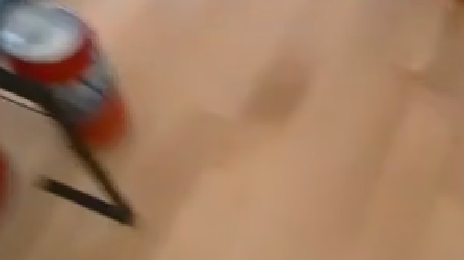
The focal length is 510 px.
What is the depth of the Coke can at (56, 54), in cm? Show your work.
Actual span: about 11.6 cm
Endpoints: (8, 7), (124, 120)
Apparent span = sqrt((124 - 8)^2 + (120 - 7)^2) = 162 px
Distance from the camera = focal length * actual span / apparent span = 510 * 11.6 / 162 = 36.5 cm
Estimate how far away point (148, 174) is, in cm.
43.6
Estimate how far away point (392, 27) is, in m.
0.51
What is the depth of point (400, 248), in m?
0.41
